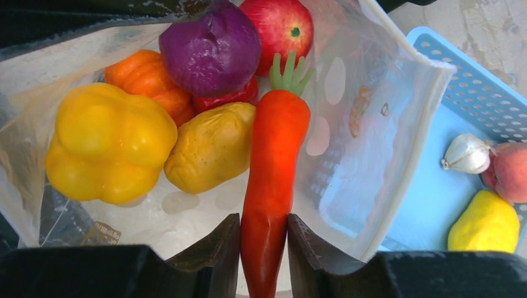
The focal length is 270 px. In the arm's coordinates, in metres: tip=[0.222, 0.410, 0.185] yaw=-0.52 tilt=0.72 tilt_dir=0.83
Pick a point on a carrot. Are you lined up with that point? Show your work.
Carrot: at (282, 115)
Going straight down, the gripper lands at: (263, 218)
Gap right in the image ≈ 0.012 m
Gap up in the image ≈ 0.056 m
Image right, in the arm's axes = (cos(yaw), sin(yaw)) = (cos(-0.52), sin(-0.52)) = (0.868, -0.497)
Image up, in the arm's axes = (-sin(yaw), cos(yaw)) = (0.497, 0.868)
Move = gap right * image right + gap up * image up = 0.012 * (0.868, -0.497) + 0.056 * (0.497, 0.868) = (0.038, 0.043) m
Goal = tip + move = (0.222, 0.410) + (0.038, 0.043) = (0.260, 0.453) m
Length of the move = sqrt(0.038^2 + 0.043^2) = 0.057 m
Lined up (within 0.02 m)? 0.057 >= 0.02, so no
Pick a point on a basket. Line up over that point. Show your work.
Basket: at (481, 110)
Going straight down, the gripper lands at: (263, 218)
Gap right in the image ≈ 0.293 m
Gap up in the image ≈ 0.079 m
Image right, in the arm's axes = (cos(yaw), sin(yaw)) = (cos(-0.52), sin(-0.52)) = (0.868, -0.497)
Image up, in the arm's axes = (-sin(yaw), cos(yaw)) = (0.497, 0.868)
Move = gap right * image right + gap up * image up = 0.293 * (0.868, -0.497) + 0.079 * (0.497, 0.868) = (0.294, -0.077) m
Goal = tip + move = (0.222, 0.410) + (0.294, -0.077) = (0.516, 0.333) m
Length of the move = sqrt(0.294^2 + (-0.077)^2) = 0.304 m
Lined up before the move (within 0.02 m)? 0.304 >= 0.02, so no
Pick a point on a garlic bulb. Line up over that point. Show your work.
Garlic bulb: at (467, 155)
Going straight down, the gripper lands at: (263, 218)
Gap right in the image ≈ 0.278 m
Gap up in the image ≈ 0.024 m
Image right, in the arm's axes = (cos(yaw), sin(yaw)) = (cos(-0.52), sin(-0.52)) = (0.868, -0.497)
Image up, in the arm's axes = (-sin(yaw), cos(yaw)) = (0.497, 0.868)
Move = gap right * image right + gap up * image up = 0.278 * (0.868, -0.497) + 0.024 * (0.497, 0.868) = (0.253, -0.117) m
Goal = tip + move = (0.222, 0.410) + (0.253, -0.117) = (0.475, 0.293) m
Length of the move = sqrt(0.253^2 + (-0.117)^2) = 0.279 m
Lined up before the move (within 0.02 m)? 0.279 >= 0.02, so no
